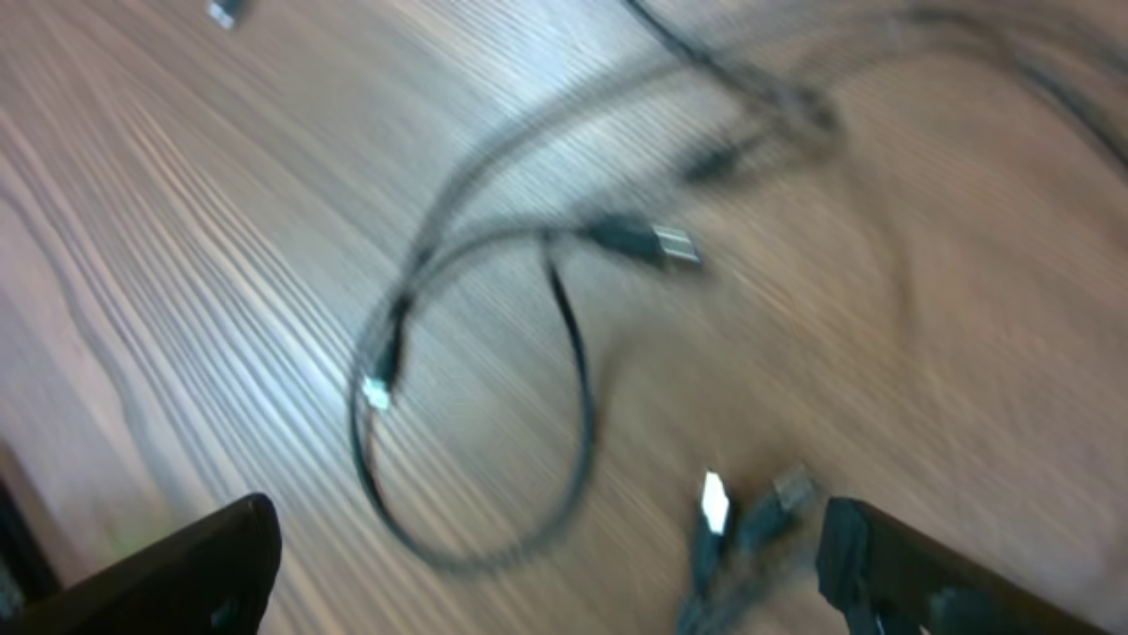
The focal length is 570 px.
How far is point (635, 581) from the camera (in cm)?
20.6
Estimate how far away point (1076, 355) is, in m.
0.17
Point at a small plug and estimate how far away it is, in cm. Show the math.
Pixel: (660, 246)
Opposite edges: (590, 224), (698, 258)
Span in the image = sqrt((698 - 590)^2 + (258 - 224)^2) = 113 px
True span: about 4.3 cm
Distance from the camera = focal length * true span / span in the image = 570 * 4.3 / 113 = 21.7 cm
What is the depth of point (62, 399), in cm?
32.7
